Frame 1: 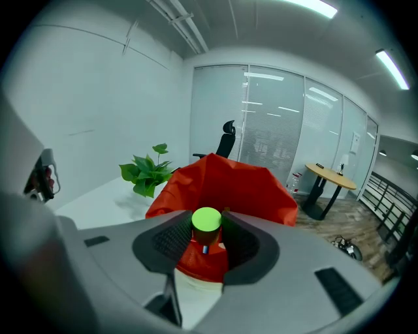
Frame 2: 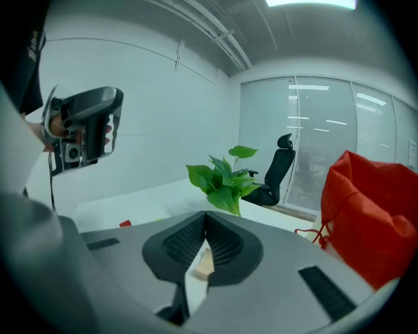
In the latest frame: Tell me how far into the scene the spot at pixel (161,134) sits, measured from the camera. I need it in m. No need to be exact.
1.1 metres.
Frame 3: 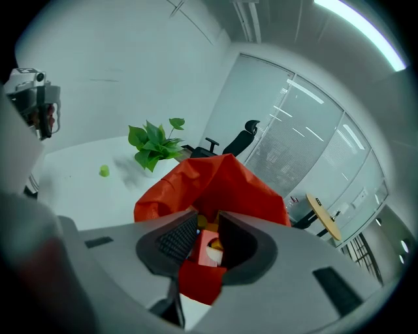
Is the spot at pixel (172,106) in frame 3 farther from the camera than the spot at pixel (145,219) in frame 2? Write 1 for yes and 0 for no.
1
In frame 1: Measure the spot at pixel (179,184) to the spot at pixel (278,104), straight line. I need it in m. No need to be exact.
2.1 metres.
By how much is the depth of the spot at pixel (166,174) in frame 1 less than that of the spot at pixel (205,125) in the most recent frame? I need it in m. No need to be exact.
1.7 metres.
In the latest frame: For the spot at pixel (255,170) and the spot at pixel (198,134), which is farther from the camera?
The spot at pixel (198,134).
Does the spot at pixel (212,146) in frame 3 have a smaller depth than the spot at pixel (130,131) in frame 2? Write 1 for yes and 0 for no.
0
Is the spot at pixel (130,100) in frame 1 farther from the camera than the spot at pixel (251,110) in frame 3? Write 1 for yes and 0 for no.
0
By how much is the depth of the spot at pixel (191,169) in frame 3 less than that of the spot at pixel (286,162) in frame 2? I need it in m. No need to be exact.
0.7 metres.
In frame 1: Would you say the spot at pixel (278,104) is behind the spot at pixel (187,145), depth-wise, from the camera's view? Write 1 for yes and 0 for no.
0
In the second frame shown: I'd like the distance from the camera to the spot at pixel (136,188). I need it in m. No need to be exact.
0.9 metres.
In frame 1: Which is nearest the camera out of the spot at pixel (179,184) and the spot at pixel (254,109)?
The spot at pixel (179,184).
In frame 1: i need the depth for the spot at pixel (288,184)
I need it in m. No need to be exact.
1.6 metres.
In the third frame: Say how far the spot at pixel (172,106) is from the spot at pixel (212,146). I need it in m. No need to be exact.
0.9 metres.
